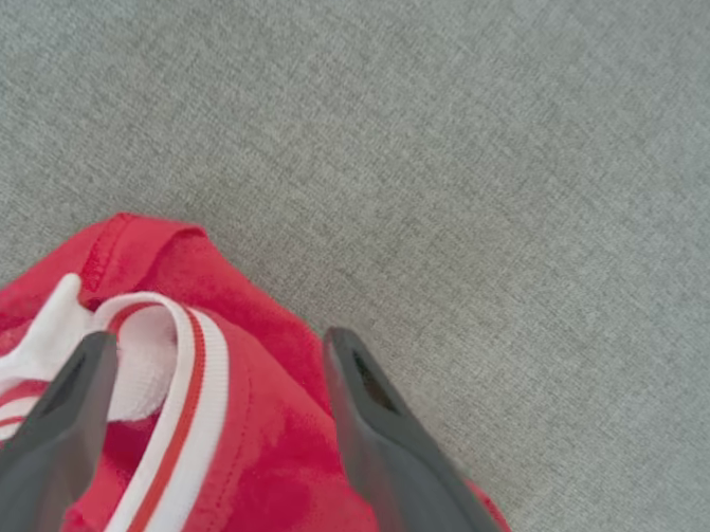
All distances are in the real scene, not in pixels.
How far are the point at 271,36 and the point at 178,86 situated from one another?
2.9cm

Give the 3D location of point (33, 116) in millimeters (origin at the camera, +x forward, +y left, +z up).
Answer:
(133, 89, 43)

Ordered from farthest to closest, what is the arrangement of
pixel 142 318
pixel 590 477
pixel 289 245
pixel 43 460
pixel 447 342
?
pixel 590 477
pixel 447 342
pixel 289 245
pixel 142 318
pixel 43 460

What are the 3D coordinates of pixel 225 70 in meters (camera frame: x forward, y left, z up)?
(0.147, 0.036, 0.055)

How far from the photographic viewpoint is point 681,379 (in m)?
0.209

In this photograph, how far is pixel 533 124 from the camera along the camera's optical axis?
177 mm

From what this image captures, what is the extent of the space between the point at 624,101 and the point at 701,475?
0.146m

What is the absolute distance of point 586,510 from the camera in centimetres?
21.0

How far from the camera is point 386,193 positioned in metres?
0.166

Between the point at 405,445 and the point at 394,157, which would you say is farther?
the point at 394,157

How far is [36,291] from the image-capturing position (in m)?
0.131

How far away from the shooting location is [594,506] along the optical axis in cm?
21.0

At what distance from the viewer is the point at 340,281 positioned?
167 millimetres

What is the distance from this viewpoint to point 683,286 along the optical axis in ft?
0.663

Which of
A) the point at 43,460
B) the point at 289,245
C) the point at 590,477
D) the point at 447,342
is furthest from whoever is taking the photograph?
the point at 590,477

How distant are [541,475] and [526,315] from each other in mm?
64

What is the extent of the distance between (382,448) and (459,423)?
0.384 ft

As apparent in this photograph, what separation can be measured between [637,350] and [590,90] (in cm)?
9.0

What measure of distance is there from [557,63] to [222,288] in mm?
120

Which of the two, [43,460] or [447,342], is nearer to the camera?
[43,460]

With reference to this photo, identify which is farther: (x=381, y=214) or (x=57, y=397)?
(x=381, y=214)

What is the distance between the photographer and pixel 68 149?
0.137 meters

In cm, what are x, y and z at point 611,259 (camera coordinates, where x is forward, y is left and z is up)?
(19.2, -8.2, 0.1)
